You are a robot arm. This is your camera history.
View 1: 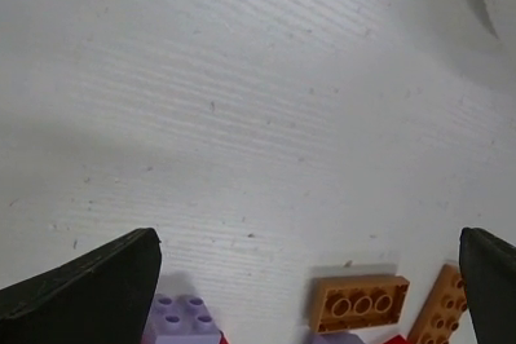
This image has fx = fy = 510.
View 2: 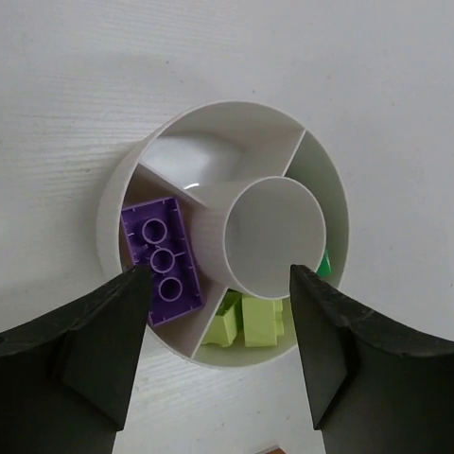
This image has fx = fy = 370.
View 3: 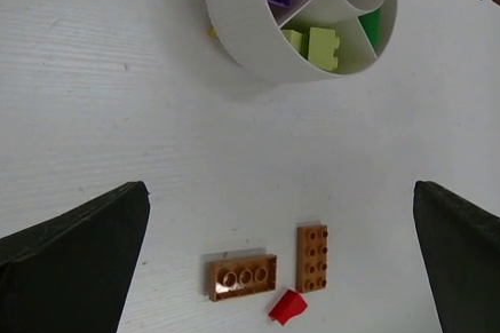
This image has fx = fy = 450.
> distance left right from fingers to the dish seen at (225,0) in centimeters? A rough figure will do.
left by 4 centimetres
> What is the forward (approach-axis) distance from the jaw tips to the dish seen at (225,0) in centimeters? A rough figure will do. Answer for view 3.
20 centimetres
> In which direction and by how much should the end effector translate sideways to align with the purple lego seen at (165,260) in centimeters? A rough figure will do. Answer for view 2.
left by 3 centimetres
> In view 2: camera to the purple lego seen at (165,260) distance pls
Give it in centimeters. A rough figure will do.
20 centimetres
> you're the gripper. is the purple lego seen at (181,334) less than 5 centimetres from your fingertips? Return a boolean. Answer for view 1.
false
